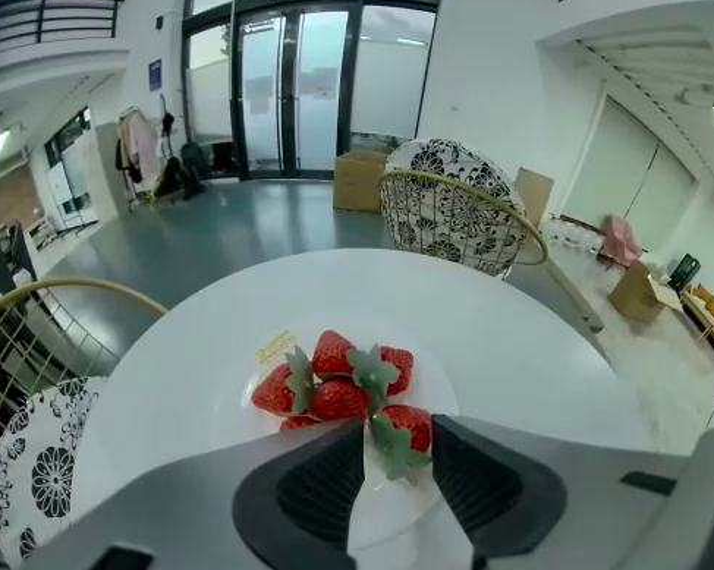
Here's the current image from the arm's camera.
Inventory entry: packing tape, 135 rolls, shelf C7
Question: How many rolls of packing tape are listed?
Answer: The entry lists 135 rolls of packing tape.

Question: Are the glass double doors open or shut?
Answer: The glass double doors are shut.

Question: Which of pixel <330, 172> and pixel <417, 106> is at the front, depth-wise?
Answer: pixel <417, 106>

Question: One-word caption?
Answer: Strawberries

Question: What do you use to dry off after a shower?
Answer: A towel

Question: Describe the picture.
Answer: A gripper reaches over a round white table with red strawberries on a plate, in a bright room with patterned chairs and glass doors.

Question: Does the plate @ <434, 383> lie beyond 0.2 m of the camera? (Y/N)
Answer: N

